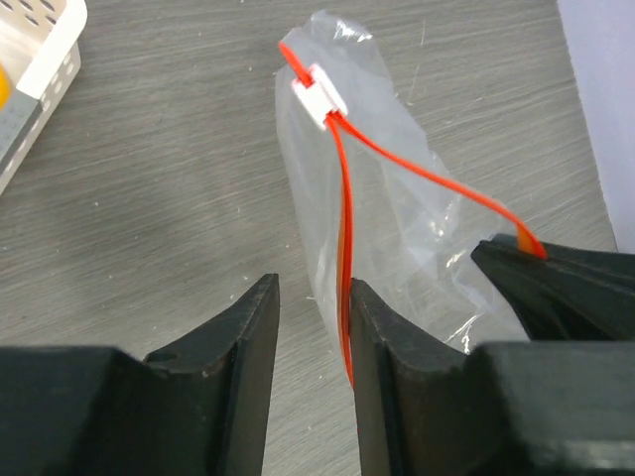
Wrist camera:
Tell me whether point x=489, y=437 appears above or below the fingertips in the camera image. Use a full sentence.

In the camera image, point x=489, y=437 is below the fingertips.

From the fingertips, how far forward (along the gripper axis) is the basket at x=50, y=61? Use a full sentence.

Along where the gripper points, the separation between its tips and the basket at x=50, y=61 is 11.1 centimetres.

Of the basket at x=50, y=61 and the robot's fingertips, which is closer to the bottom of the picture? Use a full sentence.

The robot's fingertips are closer to the bottom edge than the basket at x=50, y=61.

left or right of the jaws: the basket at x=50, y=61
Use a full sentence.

Horizontally, the basket at x=50, y=61 is offset from the gripper to the left.

